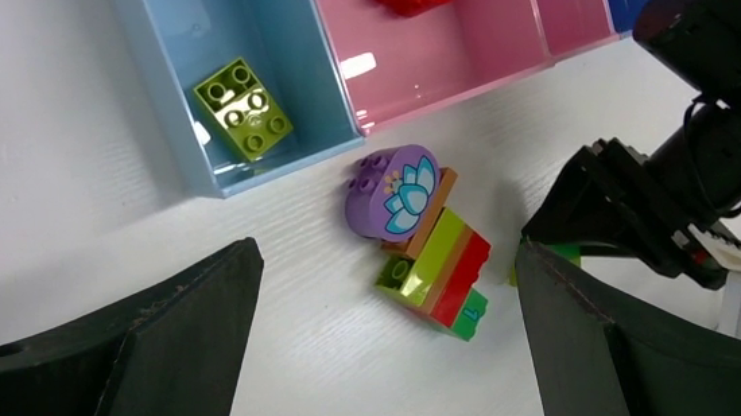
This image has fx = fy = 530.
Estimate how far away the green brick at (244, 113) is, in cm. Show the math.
Actual size ≈ 4.7 cm
Edge pixels: (215, 74), (270, 147)
Size in pixels = √((270 − 215)² + (147 − 74)²) = 91 px
Depth = focal length × actual size / size in pixels = 530 × 4.7 / 91 = 27.4 cm
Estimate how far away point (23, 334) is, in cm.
24.0
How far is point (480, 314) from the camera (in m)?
0.354
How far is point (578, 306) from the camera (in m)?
0.096
